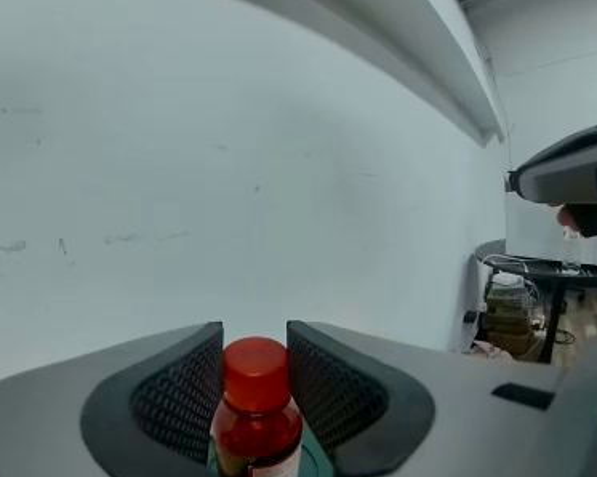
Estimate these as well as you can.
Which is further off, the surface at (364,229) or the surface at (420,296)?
the surface at (420,296)
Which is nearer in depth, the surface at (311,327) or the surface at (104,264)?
the surface at (311,327)
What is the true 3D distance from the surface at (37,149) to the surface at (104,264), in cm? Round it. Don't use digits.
thirteen centimetres
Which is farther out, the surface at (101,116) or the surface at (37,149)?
the surface at (101,116)
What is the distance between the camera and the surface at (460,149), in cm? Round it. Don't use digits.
one hundred two centimetres
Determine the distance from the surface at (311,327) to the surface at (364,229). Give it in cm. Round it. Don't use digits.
thirty-six centimetres
